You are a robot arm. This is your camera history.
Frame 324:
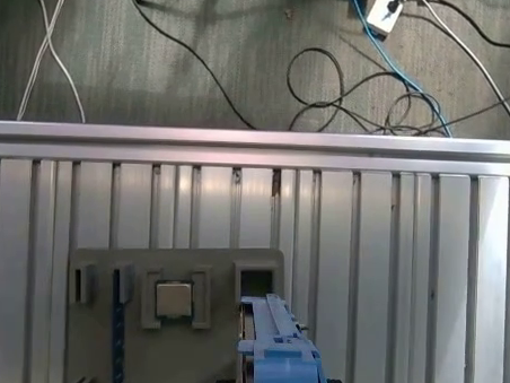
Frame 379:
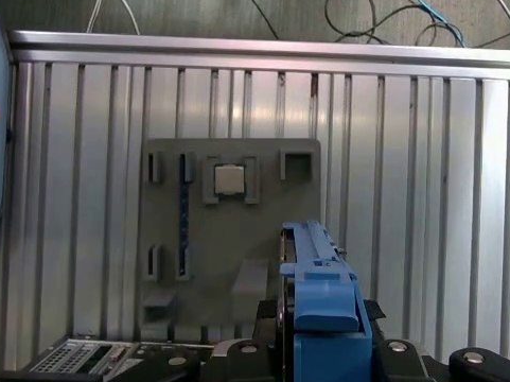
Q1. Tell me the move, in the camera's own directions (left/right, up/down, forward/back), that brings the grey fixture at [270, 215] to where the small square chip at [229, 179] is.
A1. 5cm to the left; 4cm up; 1cm back

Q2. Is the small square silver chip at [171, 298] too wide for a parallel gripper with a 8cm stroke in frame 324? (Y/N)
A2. N

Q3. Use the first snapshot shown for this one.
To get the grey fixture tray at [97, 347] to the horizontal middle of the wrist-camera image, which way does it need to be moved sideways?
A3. right

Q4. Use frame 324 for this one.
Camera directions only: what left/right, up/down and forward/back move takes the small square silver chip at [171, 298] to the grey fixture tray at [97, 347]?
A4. 7cm to the left; 5cm down; 1cm forward

